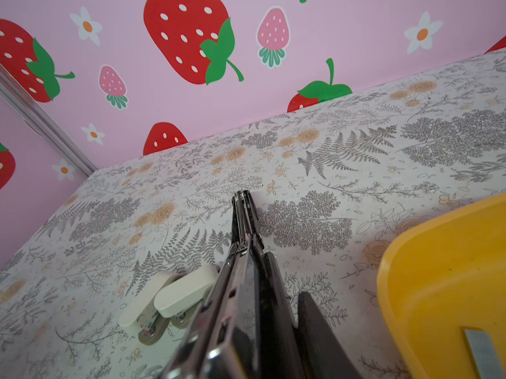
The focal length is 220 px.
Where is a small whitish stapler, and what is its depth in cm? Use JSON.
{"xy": [172, 293], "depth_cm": 21.2}
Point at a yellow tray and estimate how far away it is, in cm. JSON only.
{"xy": [475, 269], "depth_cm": 16.8}
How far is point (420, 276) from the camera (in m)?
0.16
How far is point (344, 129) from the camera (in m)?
0.37
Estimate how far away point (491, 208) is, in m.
0.14
